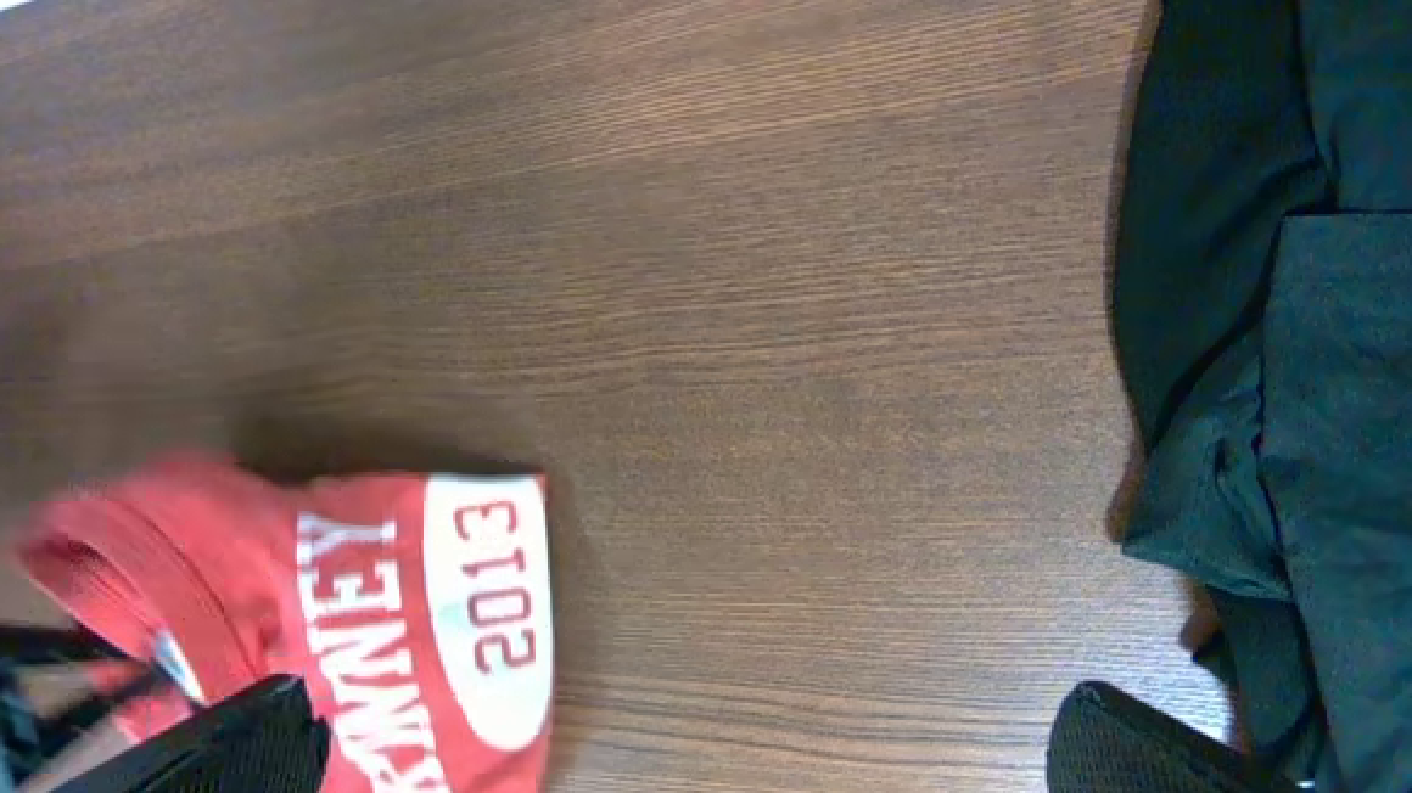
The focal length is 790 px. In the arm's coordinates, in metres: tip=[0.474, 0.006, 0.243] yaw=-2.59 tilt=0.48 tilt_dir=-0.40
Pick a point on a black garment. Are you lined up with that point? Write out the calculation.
Black garment: pixel (1293, 215)
Where the gripper would land: (856, 489)
Gap right in the image ≈ 0.150 m
Gap up in the image ≈ 0.105 m
Image right, in the arm's axes = (cos(yaw), sin(yaw)) = (cos(-2.59), sin(-2.59)) = (-0.852, -0.524)
Image up, in the arm's axes = (-sin(yaw), cos(yaw)) = (0.524, -0.852)
Move = gap right × image right + gap up × image up = 0.150 × (-0.852, -0.524) + 0.105 × (0.524, -0.852) = (-0.073, -0.168) m
Goal = tip + move = (0.474, 0.006) + (-0.073, -0.168) = (0.401, -0.162) m
Distance to move = √((-0.073)² + (-0.168)²) = 0.183 m
Lined up (within 0.02 m)? 0.183 ≥ 0.02, so no
